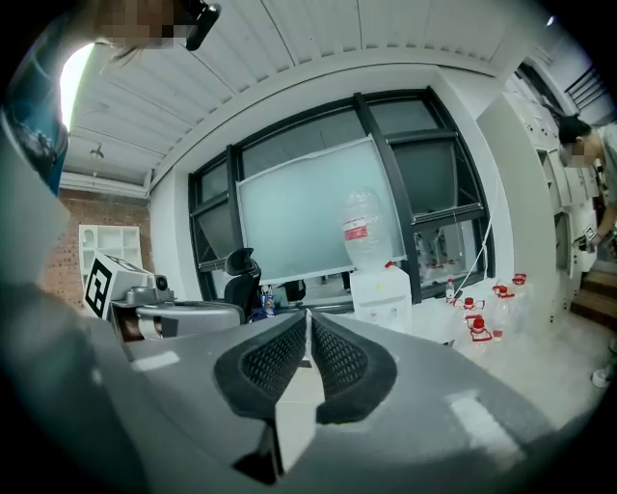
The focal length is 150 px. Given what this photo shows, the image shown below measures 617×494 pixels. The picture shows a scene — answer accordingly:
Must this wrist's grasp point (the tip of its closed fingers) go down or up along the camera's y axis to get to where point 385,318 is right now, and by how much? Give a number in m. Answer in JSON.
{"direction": "down", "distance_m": 0.342}

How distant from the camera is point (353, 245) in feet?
2.498

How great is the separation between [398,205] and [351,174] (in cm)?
51.9

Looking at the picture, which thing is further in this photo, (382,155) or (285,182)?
(285,182)

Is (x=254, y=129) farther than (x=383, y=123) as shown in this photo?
Yes

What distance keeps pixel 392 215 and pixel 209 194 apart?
7.808 feet

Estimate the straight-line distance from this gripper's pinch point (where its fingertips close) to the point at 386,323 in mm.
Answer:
782

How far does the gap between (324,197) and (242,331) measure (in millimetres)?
1376

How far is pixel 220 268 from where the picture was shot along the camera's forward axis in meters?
1.707

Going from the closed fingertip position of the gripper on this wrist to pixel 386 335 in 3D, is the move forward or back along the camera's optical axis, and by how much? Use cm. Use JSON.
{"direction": "back", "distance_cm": 4.4}

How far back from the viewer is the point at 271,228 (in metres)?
1.507

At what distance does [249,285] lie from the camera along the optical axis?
3.077ft

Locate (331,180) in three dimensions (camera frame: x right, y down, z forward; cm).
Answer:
(20.9, -59.5, 131.9)

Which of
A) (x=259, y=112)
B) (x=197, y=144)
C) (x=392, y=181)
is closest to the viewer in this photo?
(x=392, y=181)

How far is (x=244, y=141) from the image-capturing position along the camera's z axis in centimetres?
154.9

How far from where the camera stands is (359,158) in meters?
1.241

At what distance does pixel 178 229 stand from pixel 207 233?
1.380 ft

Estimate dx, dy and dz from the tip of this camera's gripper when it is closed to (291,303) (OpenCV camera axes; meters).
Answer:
(-0.210, 0.692, 1.616)

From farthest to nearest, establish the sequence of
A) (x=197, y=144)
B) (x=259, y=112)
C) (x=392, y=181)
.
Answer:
(x=197, y=144) → (x=259, y=112) → (x=392, y=181)

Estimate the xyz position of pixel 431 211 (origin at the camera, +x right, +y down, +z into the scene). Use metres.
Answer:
(1.199, -0.310, 1.170)

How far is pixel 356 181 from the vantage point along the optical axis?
1258 millimetres

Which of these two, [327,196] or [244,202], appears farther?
[244,202]

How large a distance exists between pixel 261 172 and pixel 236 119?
28.25 inches

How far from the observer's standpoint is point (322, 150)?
52.14 inches

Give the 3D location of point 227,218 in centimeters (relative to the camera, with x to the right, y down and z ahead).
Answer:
(-105.2, -31.8, 171.3)

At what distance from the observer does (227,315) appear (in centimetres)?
12.0

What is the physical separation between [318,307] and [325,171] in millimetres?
1405
